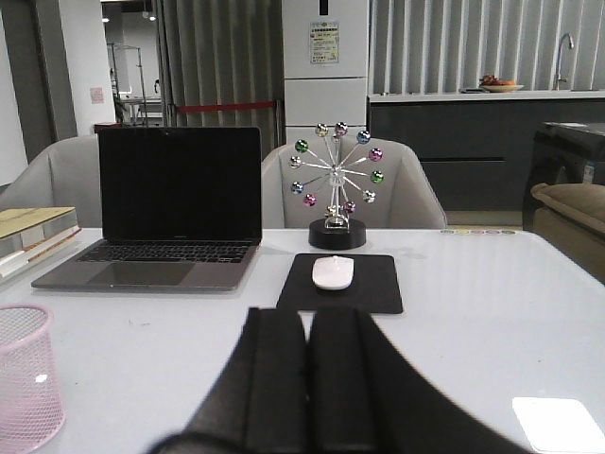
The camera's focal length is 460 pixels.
In the depth comparison of the surface at <508, 425> and the surface at <410, 317>, the closer one is the surface at <508, 425>.
Measured from the camera, the farther of the surface at <233, 311> and the surface at <574, 127> is the surface at <574, 127>.
In the real scene, the surface at <410, 317> and the surface at <413, 256> are separated by 8.7 in, point to point.
The z-distance from the camera to the surface at <413, 256> is 31.0 in.
